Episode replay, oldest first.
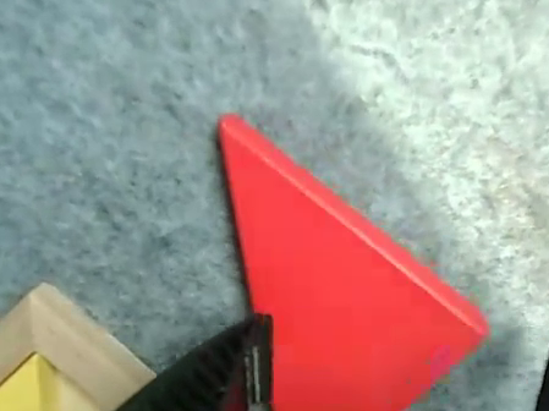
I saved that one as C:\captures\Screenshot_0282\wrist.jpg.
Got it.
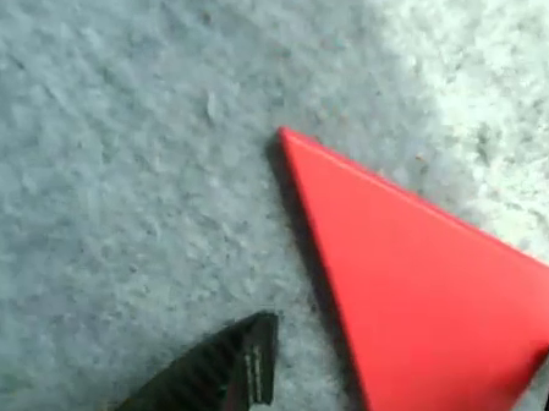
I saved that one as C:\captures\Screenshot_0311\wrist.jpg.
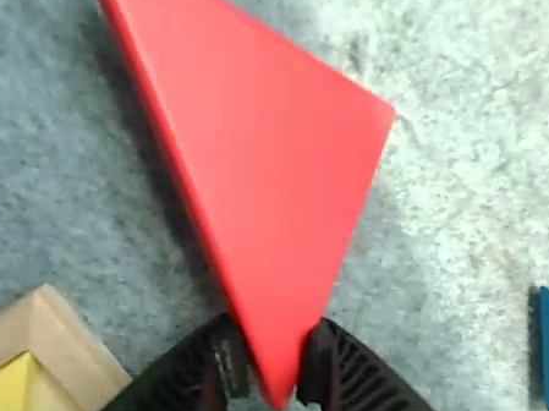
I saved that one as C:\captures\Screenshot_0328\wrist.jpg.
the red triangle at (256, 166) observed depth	10.1cm
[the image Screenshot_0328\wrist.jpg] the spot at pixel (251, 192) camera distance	10.1cm
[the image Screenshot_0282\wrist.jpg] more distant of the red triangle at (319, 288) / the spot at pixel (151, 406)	the red triangle at (319, 288)
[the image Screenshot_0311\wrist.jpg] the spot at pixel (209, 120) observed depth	10.9cm
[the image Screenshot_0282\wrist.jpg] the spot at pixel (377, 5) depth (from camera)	11.0cm
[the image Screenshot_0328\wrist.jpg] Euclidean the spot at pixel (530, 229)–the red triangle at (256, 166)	7.4cm
